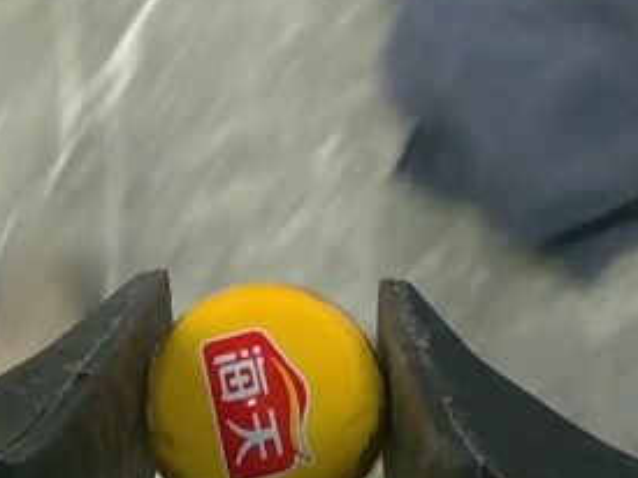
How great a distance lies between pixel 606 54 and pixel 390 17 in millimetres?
108

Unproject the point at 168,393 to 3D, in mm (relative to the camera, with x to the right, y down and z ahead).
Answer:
(-20, 21, 125)

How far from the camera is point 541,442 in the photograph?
82 millimetres

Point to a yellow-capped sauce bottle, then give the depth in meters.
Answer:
(263, 411), 0.122 meters

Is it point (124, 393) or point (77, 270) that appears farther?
point (77, 270)

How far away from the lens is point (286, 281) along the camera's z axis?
387 mm

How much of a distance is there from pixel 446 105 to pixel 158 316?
0.777 ft

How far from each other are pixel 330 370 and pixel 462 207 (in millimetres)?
273

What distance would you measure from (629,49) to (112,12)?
230 millimetres

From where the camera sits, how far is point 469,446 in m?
0.080

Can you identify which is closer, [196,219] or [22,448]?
[22,448]

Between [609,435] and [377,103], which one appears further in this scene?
[377,103]

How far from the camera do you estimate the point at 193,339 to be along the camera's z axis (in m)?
0.126

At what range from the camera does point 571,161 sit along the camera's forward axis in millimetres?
326

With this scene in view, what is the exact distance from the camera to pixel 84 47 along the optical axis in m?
0.417

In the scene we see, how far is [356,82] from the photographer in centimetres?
40.5

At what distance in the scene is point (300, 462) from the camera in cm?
12.1

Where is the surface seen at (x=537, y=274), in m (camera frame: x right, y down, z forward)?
(0.090, 0.015, 0.381)
